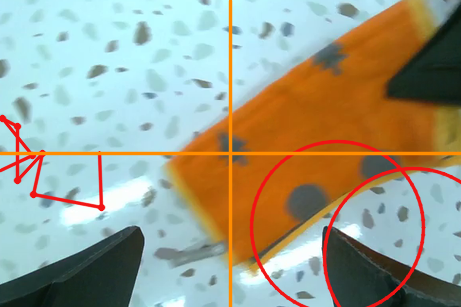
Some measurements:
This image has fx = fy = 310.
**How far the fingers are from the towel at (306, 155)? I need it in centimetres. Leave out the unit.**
16.2

